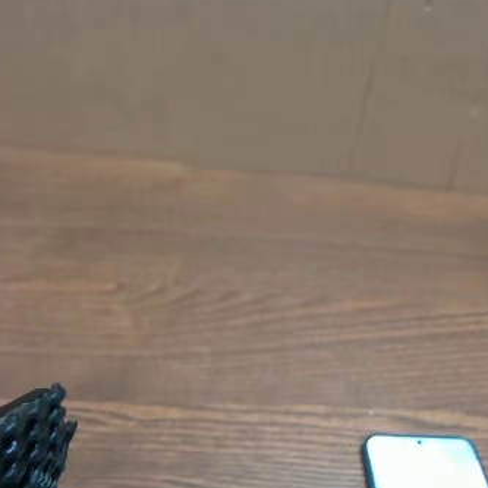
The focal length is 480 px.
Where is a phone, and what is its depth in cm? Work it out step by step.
Position in the image: (425, 468)
Endpoints: (367, 471), (484, 471)
Size in the image = 484 - 367 = 117 px
Real size ~ 7.7 cm
Distance = focal length * real size / size in the image = 480 * 7.7 / 117 = 31.6 cm
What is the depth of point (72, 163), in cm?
58.1
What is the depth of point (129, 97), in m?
0.577
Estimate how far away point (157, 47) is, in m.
0.550
